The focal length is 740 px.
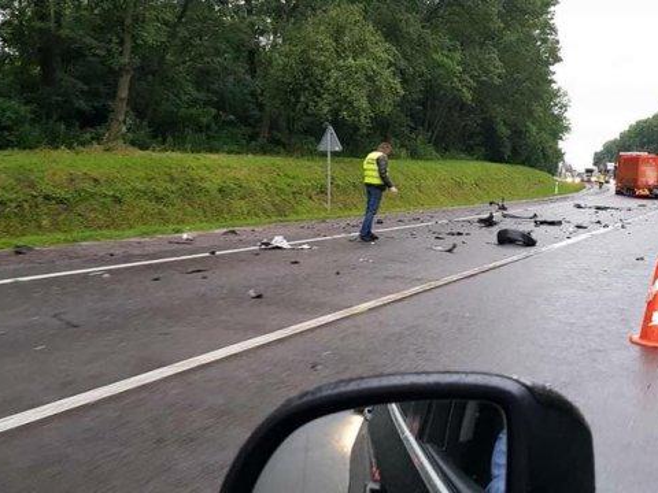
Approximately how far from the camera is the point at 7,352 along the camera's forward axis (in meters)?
5.85

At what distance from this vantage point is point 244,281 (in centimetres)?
967

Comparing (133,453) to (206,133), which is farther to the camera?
(206,133)

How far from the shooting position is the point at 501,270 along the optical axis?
1109cm

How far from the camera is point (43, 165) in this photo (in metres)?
17.5

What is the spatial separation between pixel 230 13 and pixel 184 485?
102ft

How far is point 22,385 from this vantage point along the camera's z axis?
5.00 m

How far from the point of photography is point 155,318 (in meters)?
7.23

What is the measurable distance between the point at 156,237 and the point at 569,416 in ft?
47.5

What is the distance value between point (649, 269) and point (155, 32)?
64.7 ft

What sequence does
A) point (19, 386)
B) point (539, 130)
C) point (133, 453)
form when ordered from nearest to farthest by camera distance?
point (133, 453)
point (19, 386)
point (539, 130)

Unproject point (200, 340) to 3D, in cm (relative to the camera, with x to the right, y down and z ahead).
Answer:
(-111, 81, 637)

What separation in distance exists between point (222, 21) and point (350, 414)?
31313mm

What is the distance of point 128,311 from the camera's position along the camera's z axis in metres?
7.54

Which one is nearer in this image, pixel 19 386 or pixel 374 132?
pixel 19 386

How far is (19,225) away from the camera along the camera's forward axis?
15433mm

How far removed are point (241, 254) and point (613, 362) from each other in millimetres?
7744

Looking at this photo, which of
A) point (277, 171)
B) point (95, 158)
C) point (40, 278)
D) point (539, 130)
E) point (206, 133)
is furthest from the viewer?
point (539, 130)

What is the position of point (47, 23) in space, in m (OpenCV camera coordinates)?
(-10.27, -8.13, 26.96)

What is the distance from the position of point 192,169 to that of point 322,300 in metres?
14.0

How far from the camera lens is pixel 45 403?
4.63m

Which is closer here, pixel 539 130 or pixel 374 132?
pixel 374 132

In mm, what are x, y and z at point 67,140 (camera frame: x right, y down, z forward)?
(-8569, -3487, 24254)
